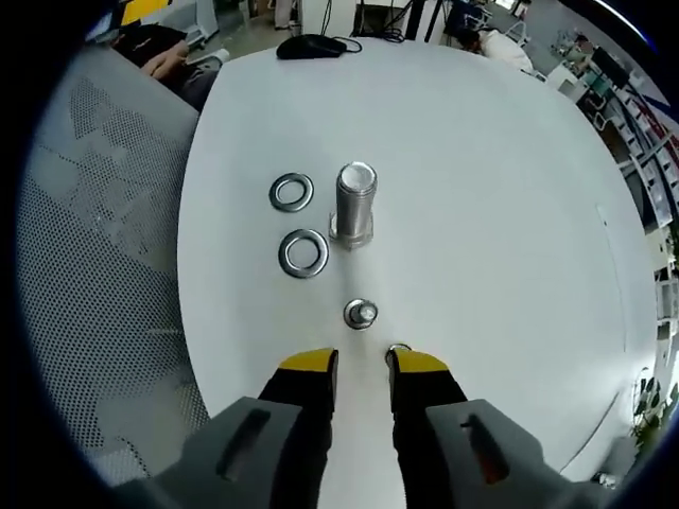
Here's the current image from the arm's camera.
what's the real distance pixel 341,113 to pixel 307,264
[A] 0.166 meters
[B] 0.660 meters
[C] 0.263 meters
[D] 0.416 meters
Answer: [A]
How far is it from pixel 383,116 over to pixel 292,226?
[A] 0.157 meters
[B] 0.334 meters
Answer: [A]
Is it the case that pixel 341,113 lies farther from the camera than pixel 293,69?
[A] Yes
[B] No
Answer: [B]
